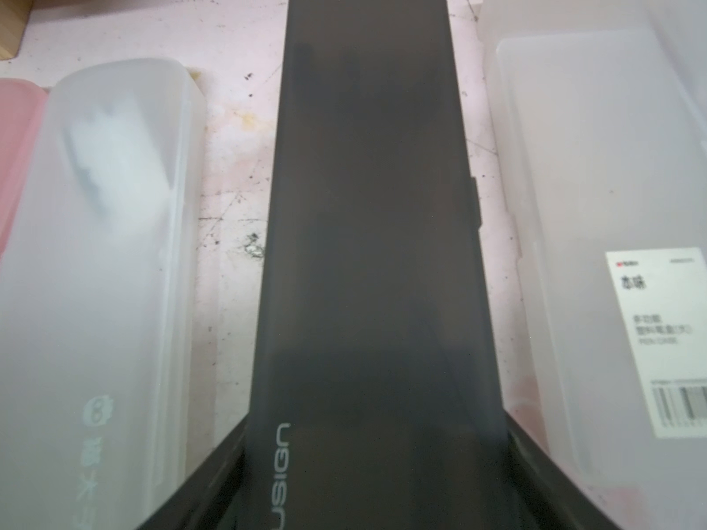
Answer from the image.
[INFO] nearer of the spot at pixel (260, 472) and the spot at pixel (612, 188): spot at pixel (260, 472)
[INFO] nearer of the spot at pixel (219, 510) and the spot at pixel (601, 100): spot at pixel (219, 510)
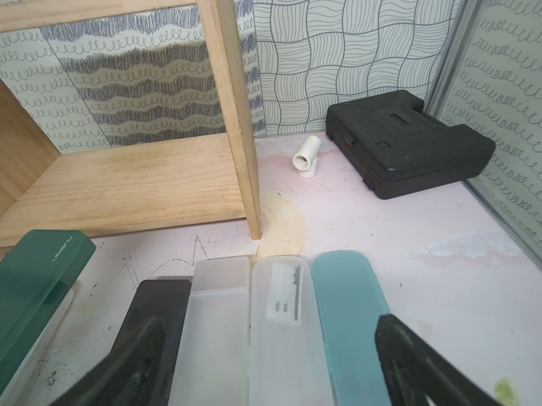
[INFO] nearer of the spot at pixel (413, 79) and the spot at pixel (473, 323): spot at pixel (473, 323)
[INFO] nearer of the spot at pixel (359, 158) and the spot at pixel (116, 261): spot at pixel (116, 261)
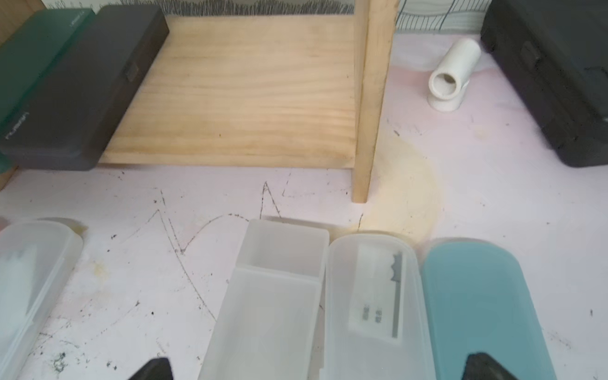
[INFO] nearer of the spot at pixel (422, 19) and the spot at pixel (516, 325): spot at pixel (516, 325)
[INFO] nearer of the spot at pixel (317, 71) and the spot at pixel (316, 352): spot at pixel (316, 352)
